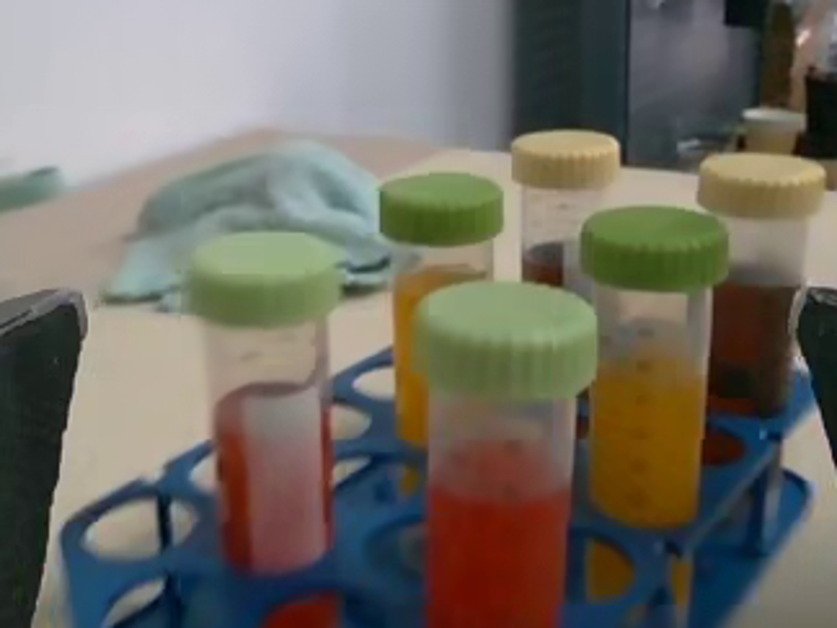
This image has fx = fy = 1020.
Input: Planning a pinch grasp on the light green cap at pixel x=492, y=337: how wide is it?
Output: 33 mm
